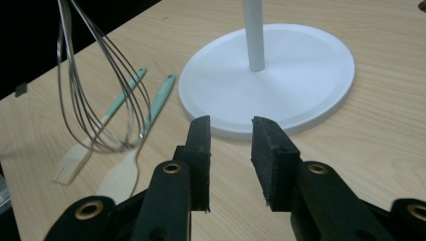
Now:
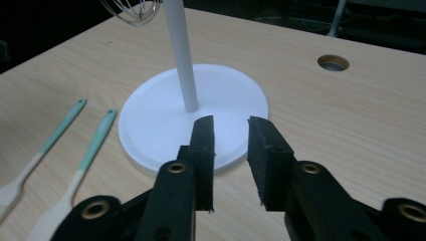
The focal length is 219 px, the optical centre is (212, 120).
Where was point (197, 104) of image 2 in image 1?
[264, 64]
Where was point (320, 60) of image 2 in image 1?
[421, 6]
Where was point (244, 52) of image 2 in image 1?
[314, 10]
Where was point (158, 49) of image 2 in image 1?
[214, 18]
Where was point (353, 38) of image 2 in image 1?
out of view
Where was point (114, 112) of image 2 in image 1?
[173, 78]
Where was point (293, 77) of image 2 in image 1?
[383, 28]
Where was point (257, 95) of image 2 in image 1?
[337, 49]
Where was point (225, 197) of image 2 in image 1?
[305, 159]
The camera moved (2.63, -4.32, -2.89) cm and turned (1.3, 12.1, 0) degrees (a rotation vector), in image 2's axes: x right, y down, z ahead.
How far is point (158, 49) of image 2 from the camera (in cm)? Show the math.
In image 1: (214, 18)
Lens distortion: small
Without the rotation = (214, 18) rotated by (-1.3, -12.1, 0) degrees = (167, 22)
Disparity in y = 22 - 49 = -27 px
Pixels from centre = 22 - 120 = -98 px
Depth = (focal length · move down - pixels from centre · move ahead) / disparity = (219 · (-4.32) - (-98) · (-2.89)) / (-27) = (-946.08 - 283.22) / (-27) = -1229.3 / (-27) = 45.5 cm
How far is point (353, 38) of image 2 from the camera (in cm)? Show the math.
In image 1: out of view, so can't triangulate
Depth by eye ≈ 152.1 cm
